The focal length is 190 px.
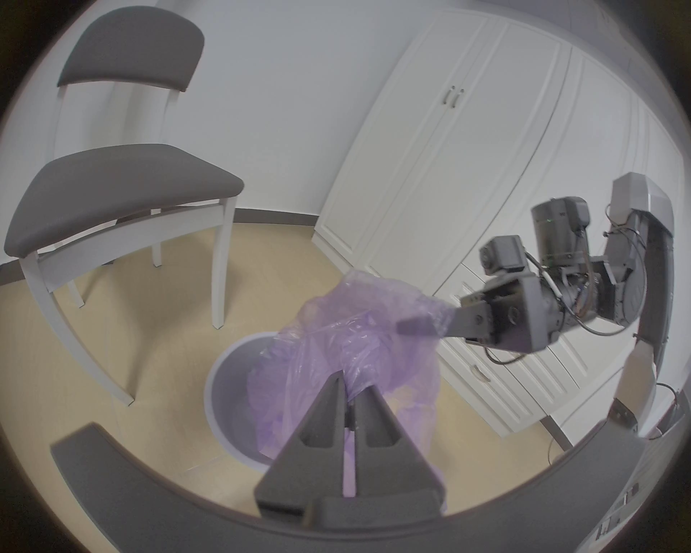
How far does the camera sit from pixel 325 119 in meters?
0.87

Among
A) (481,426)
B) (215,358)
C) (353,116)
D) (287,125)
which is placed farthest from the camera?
(353,116)

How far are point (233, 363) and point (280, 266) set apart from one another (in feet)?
2.13

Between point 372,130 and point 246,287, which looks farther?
point 372,130

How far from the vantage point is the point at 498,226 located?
55.2cm

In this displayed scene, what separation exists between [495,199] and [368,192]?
578 mm

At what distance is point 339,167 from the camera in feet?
3.91

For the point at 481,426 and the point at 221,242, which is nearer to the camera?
the point at 221,242

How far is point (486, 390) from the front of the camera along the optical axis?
0.61 metres

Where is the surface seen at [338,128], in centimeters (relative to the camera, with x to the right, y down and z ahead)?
(-4.7, -91.8, 96.3)

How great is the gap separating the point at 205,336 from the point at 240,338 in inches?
4.12

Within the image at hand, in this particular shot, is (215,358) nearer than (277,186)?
Yes

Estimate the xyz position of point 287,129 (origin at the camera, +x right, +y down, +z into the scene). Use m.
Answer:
(-0.305, -0.778, 0.797)

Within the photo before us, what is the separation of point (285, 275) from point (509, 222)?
0.95 metres

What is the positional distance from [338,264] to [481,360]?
88.1cm

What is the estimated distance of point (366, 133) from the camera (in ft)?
2.74

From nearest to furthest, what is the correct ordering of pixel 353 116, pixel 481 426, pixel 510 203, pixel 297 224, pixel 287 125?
1. pixel 510 203
2. pixel 481 426
3. pixel 287 125
4. pixel 353 116
5. pixel 297 224

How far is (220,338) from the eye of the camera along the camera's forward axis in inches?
18.72

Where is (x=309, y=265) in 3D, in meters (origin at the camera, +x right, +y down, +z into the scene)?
(-0.197, -0.064, 0.999)

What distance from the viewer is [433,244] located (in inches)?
28.78

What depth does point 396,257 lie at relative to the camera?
33.43 inches

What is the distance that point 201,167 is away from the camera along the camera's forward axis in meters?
0.27

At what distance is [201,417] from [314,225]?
4.492 feet
